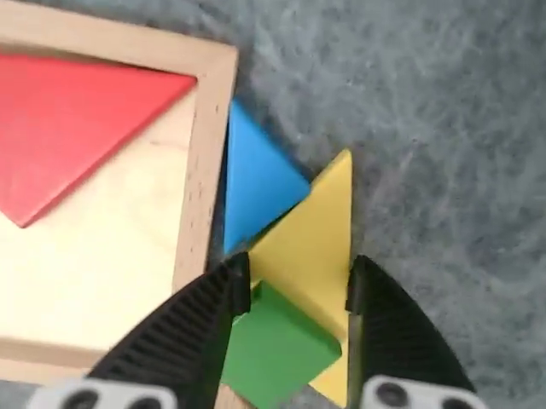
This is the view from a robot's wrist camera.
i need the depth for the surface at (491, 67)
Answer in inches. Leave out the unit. 4.4
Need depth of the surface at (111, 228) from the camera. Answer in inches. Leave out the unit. 4.9
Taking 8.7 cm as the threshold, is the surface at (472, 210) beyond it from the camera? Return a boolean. true
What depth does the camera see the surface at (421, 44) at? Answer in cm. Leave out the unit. 10.9
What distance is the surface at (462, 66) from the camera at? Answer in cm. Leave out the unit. 11.1
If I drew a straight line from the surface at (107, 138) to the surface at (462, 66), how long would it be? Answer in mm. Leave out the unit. 102
